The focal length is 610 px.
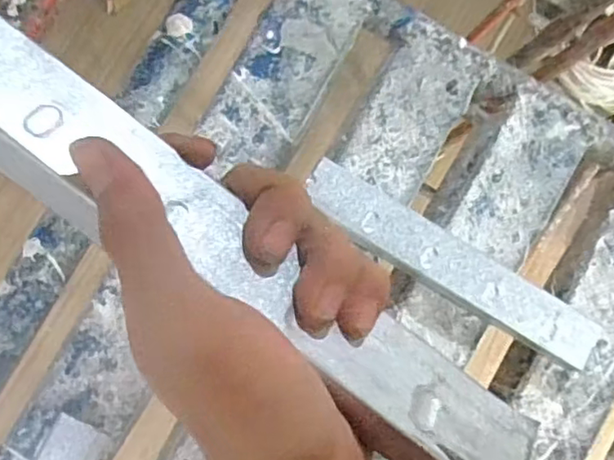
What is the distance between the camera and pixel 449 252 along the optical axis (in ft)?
1.52

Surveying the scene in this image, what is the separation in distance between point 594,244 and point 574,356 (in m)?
0.10

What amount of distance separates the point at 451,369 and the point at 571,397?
12.33 inches

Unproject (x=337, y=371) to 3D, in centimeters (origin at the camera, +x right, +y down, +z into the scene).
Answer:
(0.9, 4.5, 19.5)

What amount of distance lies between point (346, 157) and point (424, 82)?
0.09 meters

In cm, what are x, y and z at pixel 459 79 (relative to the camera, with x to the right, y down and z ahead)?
(11.6, -11.6, 50.6)

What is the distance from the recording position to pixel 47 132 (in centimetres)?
18.2

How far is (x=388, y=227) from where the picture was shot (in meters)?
0.46

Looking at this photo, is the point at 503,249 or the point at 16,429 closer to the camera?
the point at 16,429

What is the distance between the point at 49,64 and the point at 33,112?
0.02m

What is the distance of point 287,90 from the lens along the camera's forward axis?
1.581 feet

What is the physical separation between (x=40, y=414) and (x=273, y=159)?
252 mm

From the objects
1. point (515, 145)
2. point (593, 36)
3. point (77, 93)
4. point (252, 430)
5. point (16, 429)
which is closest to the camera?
point (252, 430)

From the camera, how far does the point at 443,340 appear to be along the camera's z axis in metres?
0.48

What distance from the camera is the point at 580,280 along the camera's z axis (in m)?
0.50

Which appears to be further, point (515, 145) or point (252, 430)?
point (515, 145)

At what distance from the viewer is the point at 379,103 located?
0.49 m

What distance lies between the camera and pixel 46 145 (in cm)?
17.9

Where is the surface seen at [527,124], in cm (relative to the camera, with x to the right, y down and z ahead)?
(16.9, -8.1, 51.2)

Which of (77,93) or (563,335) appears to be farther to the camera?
(563,335)

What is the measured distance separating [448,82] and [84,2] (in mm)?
2020

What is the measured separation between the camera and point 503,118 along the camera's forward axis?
510 millimetres

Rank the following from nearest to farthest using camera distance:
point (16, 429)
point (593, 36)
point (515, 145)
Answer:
point (16, 429)
point (515, 145)
point (593, 36)
